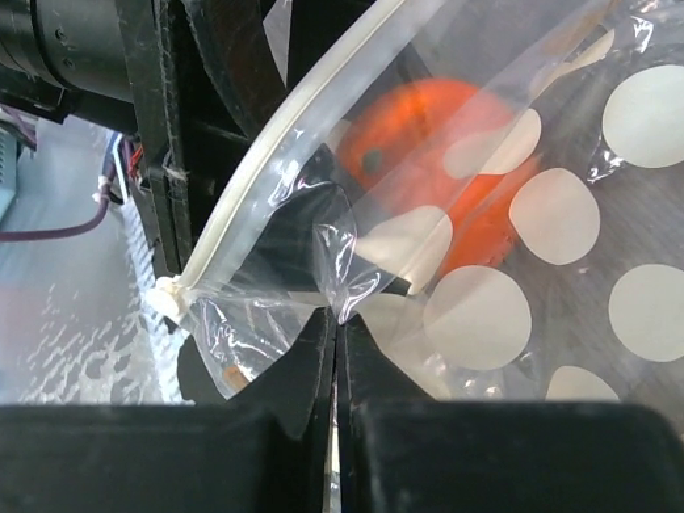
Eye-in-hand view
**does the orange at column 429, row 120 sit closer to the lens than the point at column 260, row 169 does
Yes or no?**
no

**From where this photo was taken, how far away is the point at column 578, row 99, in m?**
The z-distance from the camera to the point at column 578, row 99 is 0.168 meters.

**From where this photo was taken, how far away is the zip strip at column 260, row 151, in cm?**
The zip strip at column 260, row 151 lies at roughly 11.1 centimeters from the camera.

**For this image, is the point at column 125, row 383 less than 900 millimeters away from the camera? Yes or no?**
yes

